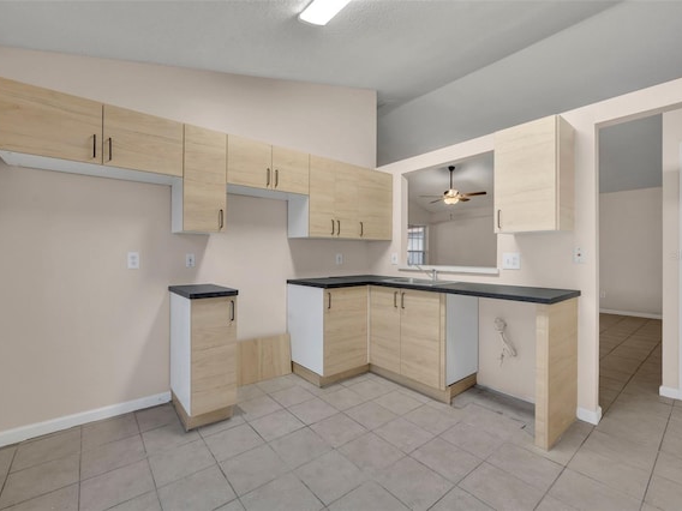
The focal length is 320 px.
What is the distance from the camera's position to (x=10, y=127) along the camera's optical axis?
65.3 inches

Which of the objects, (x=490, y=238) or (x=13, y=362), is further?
(x=490, y=238)

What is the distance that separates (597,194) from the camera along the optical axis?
2316 millimetres

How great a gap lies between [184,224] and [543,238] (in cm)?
270

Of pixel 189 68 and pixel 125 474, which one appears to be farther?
pixel 189 68

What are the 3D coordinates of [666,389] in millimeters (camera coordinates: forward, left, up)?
(2757, -2714, -1117)

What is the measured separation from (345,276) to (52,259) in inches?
101

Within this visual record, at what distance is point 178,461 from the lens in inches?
70.5

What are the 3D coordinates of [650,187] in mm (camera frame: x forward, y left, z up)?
(6085, -5692, 1253)

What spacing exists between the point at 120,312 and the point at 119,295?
0.42 ft

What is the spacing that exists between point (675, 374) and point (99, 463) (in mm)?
4255

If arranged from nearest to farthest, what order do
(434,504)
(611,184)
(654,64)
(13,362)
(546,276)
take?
(434,504)
(13,362)
(546,276)
(654,64)
(611,184)

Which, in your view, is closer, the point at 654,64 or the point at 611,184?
the point at 654,64

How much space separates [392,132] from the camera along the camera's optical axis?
521cm

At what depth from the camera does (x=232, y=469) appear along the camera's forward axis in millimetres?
1734

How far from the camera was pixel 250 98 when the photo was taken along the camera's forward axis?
115 inches

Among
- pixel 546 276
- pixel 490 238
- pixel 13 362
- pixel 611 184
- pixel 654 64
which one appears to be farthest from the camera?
pixel 490 238

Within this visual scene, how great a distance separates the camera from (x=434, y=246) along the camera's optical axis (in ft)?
32.3

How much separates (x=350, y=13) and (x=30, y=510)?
130 inches

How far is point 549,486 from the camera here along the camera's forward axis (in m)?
1.65

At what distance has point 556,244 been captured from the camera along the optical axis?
2.44 metres

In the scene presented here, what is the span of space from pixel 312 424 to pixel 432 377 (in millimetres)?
1011

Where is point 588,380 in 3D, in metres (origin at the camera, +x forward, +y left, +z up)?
(2.30, -1.73, -0.88)
